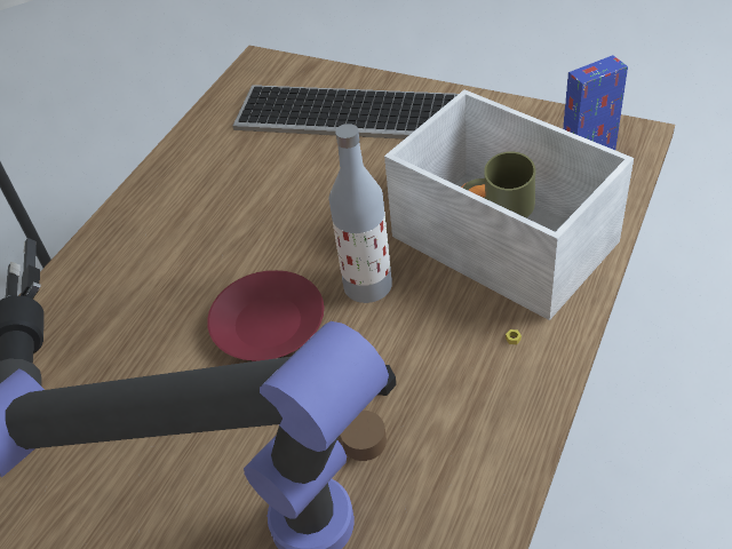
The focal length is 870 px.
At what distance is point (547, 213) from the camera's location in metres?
1.426

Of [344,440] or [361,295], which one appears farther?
[361,295]

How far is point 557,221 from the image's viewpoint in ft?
4.630

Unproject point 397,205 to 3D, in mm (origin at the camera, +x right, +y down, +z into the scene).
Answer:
(49, -108, 1360)

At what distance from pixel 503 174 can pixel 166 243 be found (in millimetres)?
571

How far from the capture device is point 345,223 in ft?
3.987

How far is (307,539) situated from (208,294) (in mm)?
474

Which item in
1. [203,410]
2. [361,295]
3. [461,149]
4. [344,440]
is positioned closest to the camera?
[203,410]

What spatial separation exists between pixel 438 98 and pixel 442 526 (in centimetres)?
85.6

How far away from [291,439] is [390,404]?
375 mm

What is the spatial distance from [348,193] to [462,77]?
5.469 ft

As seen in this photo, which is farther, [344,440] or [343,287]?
[343,287]

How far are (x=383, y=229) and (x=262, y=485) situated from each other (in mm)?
436

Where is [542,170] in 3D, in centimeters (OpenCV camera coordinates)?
(27.9, -16.4, 137.8)

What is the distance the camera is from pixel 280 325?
4.313ft

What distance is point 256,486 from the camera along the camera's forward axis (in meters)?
0.986

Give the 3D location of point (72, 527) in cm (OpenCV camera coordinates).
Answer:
(-37.7, 32.6, 112.1)

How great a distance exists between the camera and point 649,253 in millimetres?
2165

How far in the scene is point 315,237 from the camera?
4.732ft

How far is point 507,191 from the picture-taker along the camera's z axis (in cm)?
125.9

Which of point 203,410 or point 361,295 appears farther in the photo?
point 361,295

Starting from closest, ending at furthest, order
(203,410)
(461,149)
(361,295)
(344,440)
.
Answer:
(203,410) → (344,440) → (361,295) → (461,149)

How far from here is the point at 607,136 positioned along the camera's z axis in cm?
147.0
